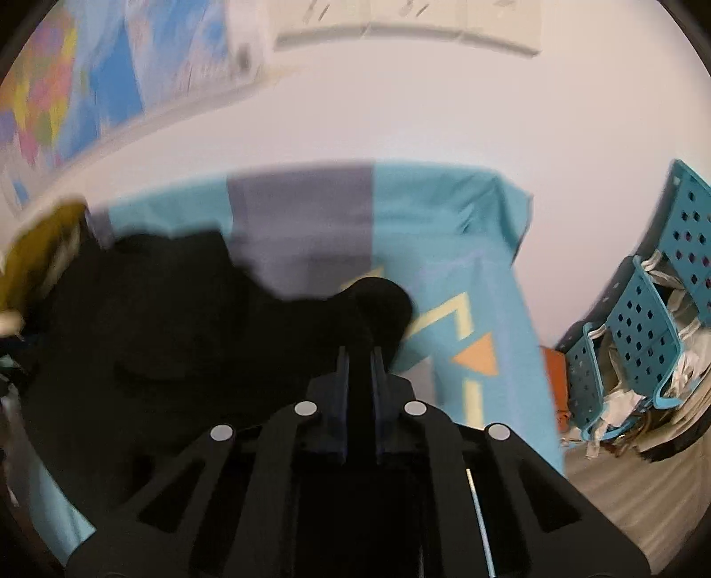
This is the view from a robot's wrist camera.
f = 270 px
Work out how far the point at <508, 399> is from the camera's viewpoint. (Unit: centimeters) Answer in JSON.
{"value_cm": 14.0}
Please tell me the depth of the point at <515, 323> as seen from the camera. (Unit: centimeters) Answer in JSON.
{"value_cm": 17.3}
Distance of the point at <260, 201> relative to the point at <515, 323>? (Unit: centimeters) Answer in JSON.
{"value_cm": 27.2}
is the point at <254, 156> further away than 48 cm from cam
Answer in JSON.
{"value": false}
